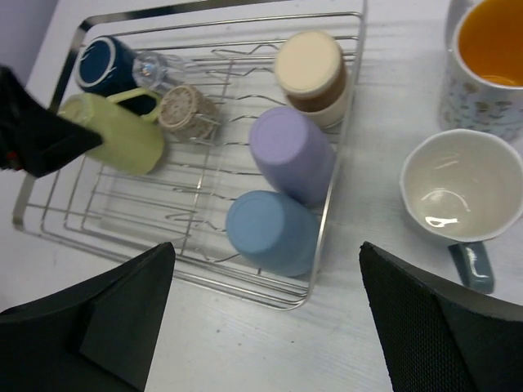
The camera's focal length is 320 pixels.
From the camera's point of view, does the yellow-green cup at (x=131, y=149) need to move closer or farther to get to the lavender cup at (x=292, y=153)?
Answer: Closer.
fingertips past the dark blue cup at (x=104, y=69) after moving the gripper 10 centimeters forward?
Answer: No.
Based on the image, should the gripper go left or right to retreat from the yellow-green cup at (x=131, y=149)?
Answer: Right.
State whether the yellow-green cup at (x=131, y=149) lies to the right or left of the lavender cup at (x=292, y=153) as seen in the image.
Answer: Left.
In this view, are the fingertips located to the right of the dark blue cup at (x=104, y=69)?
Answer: Yes.
